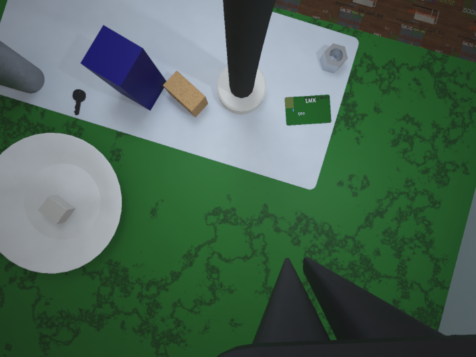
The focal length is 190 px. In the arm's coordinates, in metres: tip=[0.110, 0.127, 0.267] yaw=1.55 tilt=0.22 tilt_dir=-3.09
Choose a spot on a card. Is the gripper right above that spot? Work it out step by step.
Card: at (307, 110)
Where the gripper would land: (253, 204)
Gap right in the image ≈ 0.105 m
Gap up in the image ≈ 0.176 m
Image right, in the arm's axes = (cos(yaw), sin(yaw)) = (cos(1.55), sin(1.55)) = (0.021, 1.000)
Image up, in the arm's axes = (-sin(yaw), cos(yaw)) = (-1.000, 0.021)
Move = gap right × image right + gap up × image up = 0.105 × (0.021, 1.000) + 0.176 × (-1.000, 0.021) = (-0.174, 0.109) m
Target = tip + move = (0.110, 0.127) + (-0.174, 0.109) = (-0.064, 0.236) m
Distance to move = √((-0.174)² + 0.109²) = 0.205 m
Lined up (within 0.02 m)? 0.205 ≥ 0.02, so no
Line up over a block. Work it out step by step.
Block: at (124, 67)
Where the gripper would land: (253, 204)
Gap right in the image ≈ -0.185 m
Gap up in the image ≈ 0.206 m
Image right, in the arm's axes = (cos(yaw), sin(yaw)) = (cos(1.55), sin(1.55)) = (0.021, 1.000)
Image up, in the arm's axes = (-sin(yaw), cos(yaw)) = (-1.000, 0.021)
Move = gap right × image right + gap up × image up = -0.185 × (0.021, 1.000) + 0.206 × (-1.000, 0.021) = (-0.210, -0.181) m
Target = tip + move = (0.110, 0.127) + (-0.210, -0.181) = (-0.100, -0.054) m
Distance to move = √((-0.210)² + (-0.181)²) = 0.277 m
Lined up already (within 0.02 m)? 0.277 ≥ 0.02, so no
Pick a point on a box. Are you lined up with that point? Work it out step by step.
Box: at (186, 94)
Where the gripper would land: (253, 204)
Gap right in the image ≈ -0.116 m
Gap up in the image ≈ 0.196 m
Image right, in the arm's axes = (cos(yaw), sin(yaw)) = (cos(1.55), sin(1.55)) = (0.021, 1.000)
Image up, in the arm's axes = (-sin(yaw), cos(yaw)) = (-1.000, 0.021)
Move = gap right × image right + gap up × image up = -0.116 × (0.021, 1.000) + 0.196 × (-1.000, 0.021) = (-0.198, -0.112) m
Target = tip + move = (0.110, 0.127) + (-0.198, -0.112) = (-0.088, 0.015) m
Distance to move = √((-0.198)² + (-0.112)²) = 0.227 m
Lined up (within 0.02 m)? 0.227 ≥ 0.02, so no
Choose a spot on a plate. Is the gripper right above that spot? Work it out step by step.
Plate: at (66, 179)
Where the gripper would land: (253, 204)
Gap right in the image ≈ -0.349 m
Gap up in the image ≈ 0.052 m
Image right, in the arm's axes = (cos(yaw), sin(yaw)) = (cos(1.55), sin(1.55)) = (0.021, 1.000)
Image up, in the arm's axes = (-sin(yaw), cos(yaw)) = (-1.000, 0.021)
Move = gap right × image right + gap up × image up = -0.349 × (0.021, 1.000) + 0.052 × (-1.000, 0.021) = (-0.059, -0.348) m
Target = tip + move = (0.110, 0.127) + (-0.059, -0.348) = (0.051, -0.221) m
Distance to move = √((-0.059)² + (-0.348)²) = 0.353 m
Lined up (within 0.02 m)? 0.353 ≥ 0.02, so no
